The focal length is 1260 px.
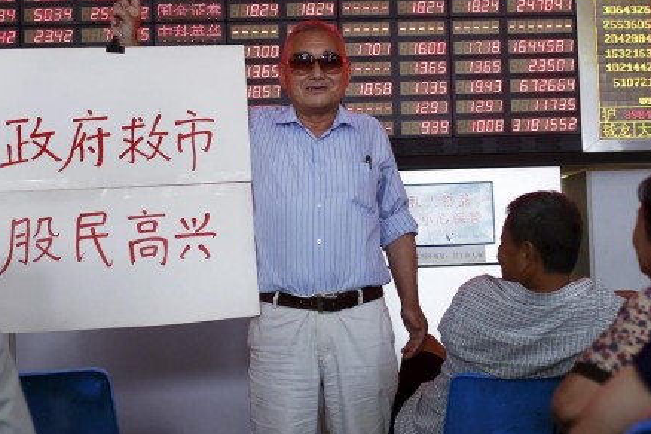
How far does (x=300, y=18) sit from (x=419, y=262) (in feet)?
3.37

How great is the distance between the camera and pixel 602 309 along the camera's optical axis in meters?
3.08

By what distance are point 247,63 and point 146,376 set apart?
126cm

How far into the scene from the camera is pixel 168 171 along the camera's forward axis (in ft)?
11.2

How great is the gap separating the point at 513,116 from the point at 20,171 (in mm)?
1756

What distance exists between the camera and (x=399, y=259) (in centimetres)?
374

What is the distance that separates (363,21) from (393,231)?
2.98 ft

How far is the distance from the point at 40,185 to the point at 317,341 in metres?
0.86

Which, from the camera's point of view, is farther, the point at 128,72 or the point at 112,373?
the point at 112,373

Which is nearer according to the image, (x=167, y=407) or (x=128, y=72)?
(x=128, y=72)

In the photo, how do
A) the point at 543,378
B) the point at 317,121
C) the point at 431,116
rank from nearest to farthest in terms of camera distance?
the point at 543,378
the point at 317,121
the point at 431,116

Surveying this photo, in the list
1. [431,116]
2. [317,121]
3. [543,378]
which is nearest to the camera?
[543,378]

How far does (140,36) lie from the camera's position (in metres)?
3.77

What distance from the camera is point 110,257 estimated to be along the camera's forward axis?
3.36m

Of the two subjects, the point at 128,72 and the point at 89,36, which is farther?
the point at 89,36

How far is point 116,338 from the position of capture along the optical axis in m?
4.71

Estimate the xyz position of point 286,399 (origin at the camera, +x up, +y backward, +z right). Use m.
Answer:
(-0.51, -3.49, -0.11)

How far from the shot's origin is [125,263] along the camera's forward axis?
3368mm

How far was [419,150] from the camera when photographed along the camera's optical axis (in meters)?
4.27

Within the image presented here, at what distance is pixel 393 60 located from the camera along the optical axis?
4302 millimetres

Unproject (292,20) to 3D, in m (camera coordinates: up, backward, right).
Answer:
(0.67, -4.28, -0.11)

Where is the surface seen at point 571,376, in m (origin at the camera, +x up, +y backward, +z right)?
(-0.27, -2.10, 0.41)

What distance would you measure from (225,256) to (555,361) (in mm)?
932
